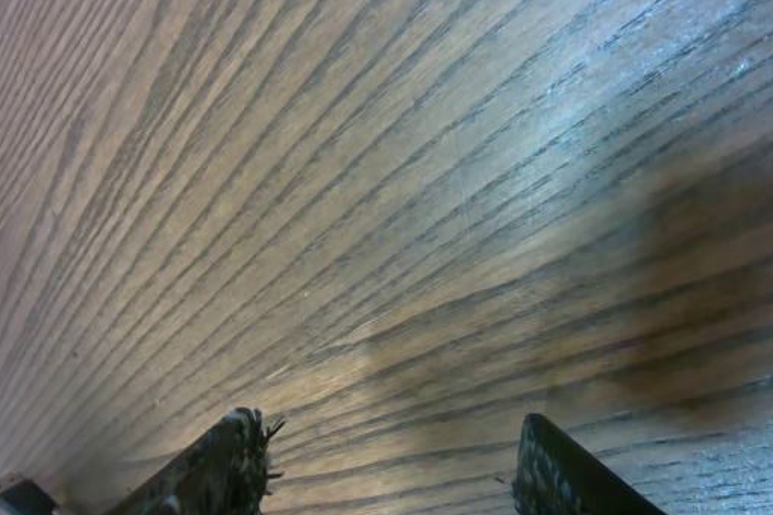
Would the gripper still be short of the black plug at (26, 502) after advancing 2 inches in the direction it points?

Yes

Side of the black plug at (26, 502) with respect to the end effector: left or right?

Left

In the gripper's frame, what's the up/down move from the current aim to the black plug at (26, 502)?

5.8 inches down

